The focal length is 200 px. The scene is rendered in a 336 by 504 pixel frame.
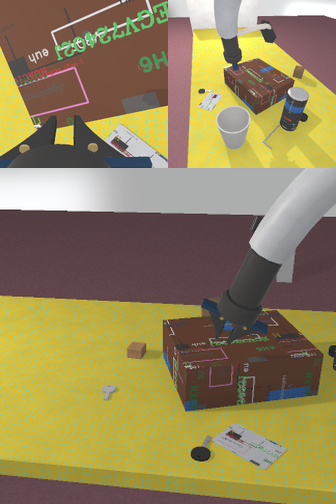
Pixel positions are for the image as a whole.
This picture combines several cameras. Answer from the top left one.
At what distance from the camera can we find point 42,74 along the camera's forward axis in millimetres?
188

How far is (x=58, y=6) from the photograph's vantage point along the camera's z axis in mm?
162

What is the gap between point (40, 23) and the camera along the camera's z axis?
0.564 ft

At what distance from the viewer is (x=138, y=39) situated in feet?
0.49
